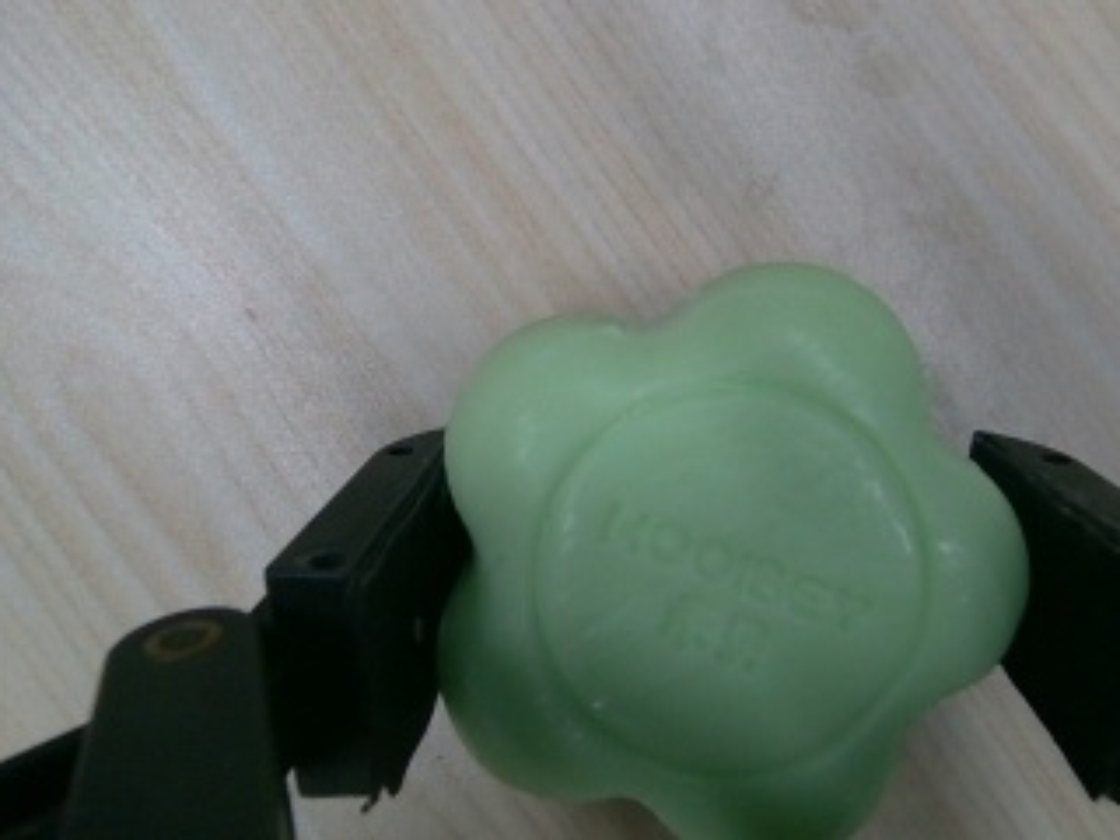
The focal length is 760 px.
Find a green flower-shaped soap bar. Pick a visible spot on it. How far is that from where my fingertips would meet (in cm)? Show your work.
Where the fingertips would meet: pixel (699, 463), depth ≈ 11.2 cm
Green flower-shaped soap bar: pixel (740, 586), depth ≈ 6.5 cm
Ahead = object depth - fingertip depth = 6.5 - 11.2 = -4.7 cm
Right of the fingertips ≈ 0.0 cm
Down from the fingertips ≈ 0.8 cm
Total distance = √(ahead² + right² + down²) = √((-4.7)² + 0.0² + 0.8²) = 4.8 cm
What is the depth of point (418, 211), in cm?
10.6
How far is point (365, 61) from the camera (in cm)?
10.5
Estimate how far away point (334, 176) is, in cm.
10.5
